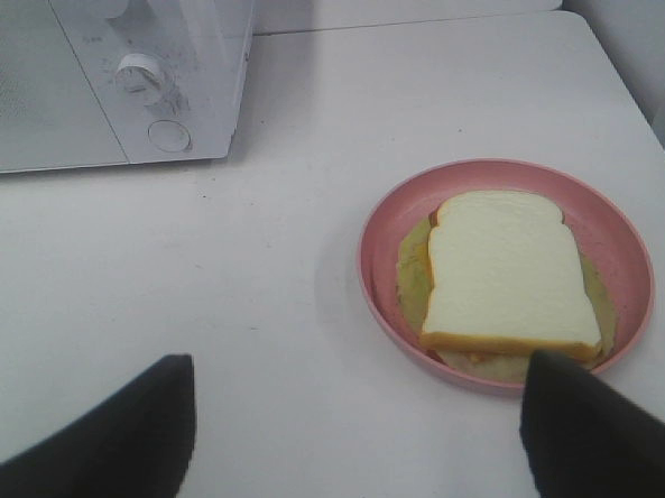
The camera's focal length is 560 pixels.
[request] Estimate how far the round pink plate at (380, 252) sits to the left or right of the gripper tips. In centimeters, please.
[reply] right: 2.4
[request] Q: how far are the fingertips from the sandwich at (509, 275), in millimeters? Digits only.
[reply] 271
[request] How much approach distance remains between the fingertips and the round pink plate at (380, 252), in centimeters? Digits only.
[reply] 30.5
